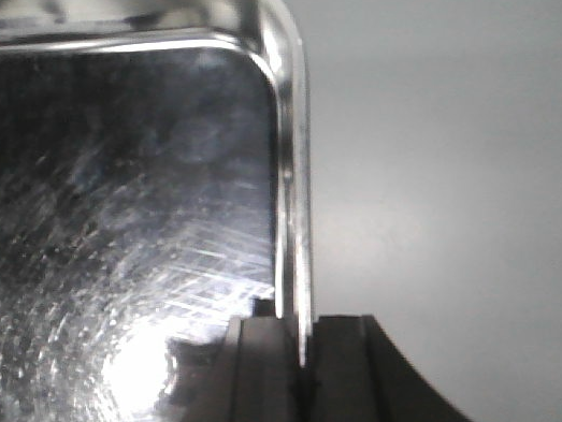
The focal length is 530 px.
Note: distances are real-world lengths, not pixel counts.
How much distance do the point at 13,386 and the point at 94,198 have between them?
56 millimetres

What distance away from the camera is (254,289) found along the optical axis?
149mm

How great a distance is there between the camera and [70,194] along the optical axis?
6.20 inches

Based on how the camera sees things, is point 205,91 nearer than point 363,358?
No

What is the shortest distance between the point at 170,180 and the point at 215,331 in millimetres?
45

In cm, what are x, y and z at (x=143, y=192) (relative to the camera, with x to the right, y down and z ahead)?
(-4.0, -0.5, 15.6)

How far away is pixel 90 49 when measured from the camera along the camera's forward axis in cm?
16.3

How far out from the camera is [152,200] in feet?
0.510

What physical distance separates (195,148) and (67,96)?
0.139 ft

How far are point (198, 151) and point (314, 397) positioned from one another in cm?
8.7

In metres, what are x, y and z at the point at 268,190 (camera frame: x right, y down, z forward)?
(-0.004, -0.006, 0.153)

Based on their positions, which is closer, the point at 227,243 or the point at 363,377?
the point at 363,377

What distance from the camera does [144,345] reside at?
149 mm

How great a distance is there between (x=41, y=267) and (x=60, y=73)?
0.058 meters

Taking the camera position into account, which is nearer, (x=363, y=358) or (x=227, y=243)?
(x=363, y=358)

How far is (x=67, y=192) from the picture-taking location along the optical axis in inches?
6.20

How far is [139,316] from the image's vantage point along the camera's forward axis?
151 millimetres

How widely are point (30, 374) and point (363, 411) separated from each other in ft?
0.349

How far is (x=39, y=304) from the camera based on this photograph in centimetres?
15.3

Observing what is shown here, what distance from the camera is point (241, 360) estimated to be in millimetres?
98

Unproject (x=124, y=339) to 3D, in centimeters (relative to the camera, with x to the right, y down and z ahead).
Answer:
(-4.4, 3.6, 15.0)
